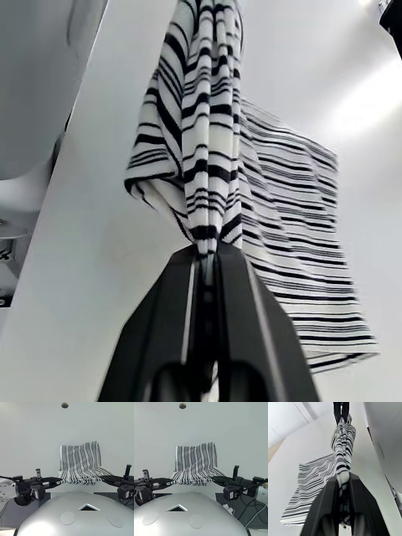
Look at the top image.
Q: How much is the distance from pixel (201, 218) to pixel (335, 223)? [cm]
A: Roughly 22.6 cm.
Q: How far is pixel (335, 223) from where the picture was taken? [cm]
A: Estimated at 25.9 cm.
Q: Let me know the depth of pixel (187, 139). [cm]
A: 9.7 cm, roughly.
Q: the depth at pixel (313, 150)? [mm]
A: Approximately 287 mm.
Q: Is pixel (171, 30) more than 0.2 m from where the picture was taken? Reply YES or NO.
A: NO
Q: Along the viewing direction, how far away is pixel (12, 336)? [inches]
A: I'd say 5.0 in.
